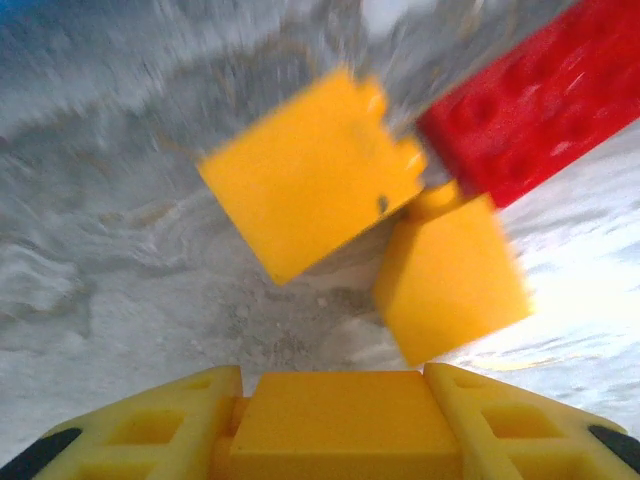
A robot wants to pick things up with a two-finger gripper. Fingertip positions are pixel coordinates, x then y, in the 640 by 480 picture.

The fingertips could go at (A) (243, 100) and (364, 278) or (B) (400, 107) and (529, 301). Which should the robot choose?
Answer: A

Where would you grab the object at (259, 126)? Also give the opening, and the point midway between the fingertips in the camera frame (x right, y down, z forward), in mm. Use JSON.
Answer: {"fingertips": [[263, 95], [375, 262]], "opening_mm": 55, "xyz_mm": [-1, -16, 107]}

